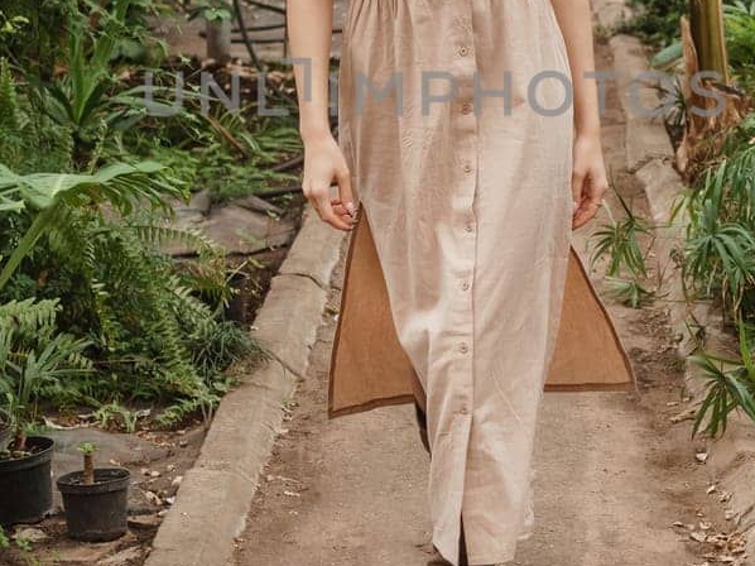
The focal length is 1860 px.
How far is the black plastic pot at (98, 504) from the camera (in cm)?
392.0
